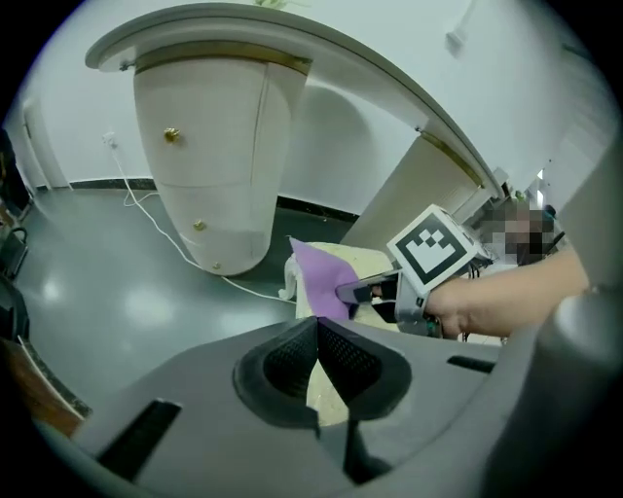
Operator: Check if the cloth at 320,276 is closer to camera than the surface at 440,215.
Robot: no
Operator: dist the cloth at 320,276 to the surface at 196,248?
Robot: 444 mm or so.
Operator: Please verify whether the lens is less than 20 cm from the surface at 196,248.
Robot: no
